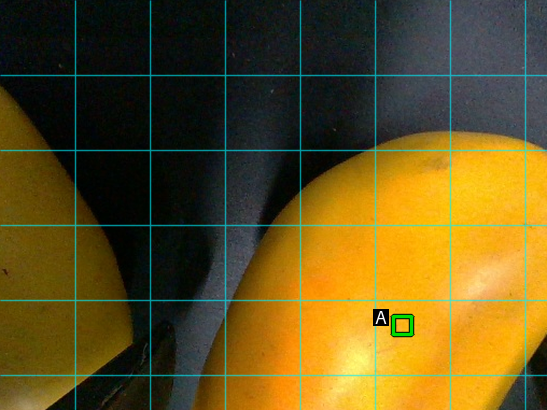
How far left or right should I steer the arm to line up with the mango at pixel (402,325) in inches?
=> right 0.2 inches
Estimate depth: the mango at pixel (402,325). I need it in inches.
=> approximately 2.7 inches
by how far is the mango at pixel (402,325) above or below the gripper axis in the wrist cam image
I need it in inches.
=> up 1.0 inches
